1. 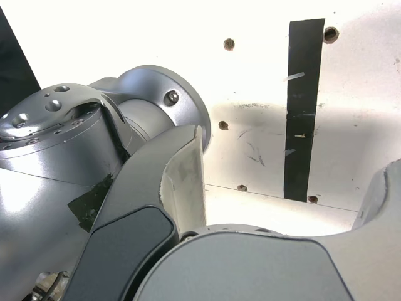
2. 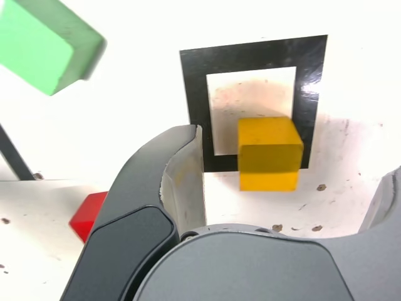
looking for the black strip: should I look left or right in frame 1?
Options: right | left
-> right
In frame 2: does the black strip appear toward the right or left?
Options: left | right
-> left
